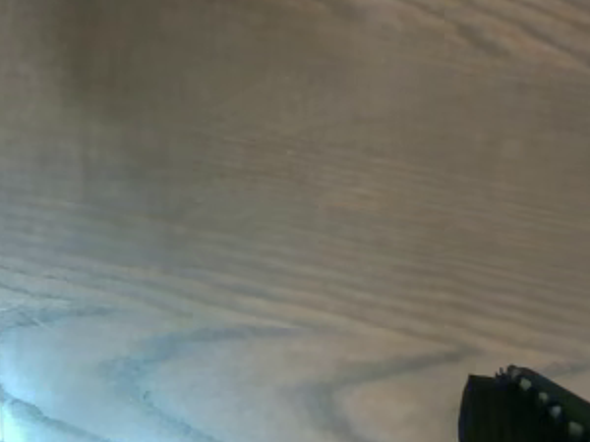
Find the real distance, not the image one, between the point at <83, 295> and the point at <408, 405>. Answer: 7.9 inches
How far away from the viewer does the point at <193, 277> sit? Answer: 13.8 inches
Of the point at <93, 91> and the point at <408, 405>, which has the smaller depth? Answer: the point at <93, 91>
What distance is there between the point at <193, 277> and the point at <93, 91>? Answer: 4.5 inches
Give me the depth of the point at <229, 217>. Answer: 14.0 inches
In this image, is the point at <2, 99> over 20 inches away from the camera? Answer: no
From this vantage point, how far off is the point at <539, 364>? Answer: 16.8 inches
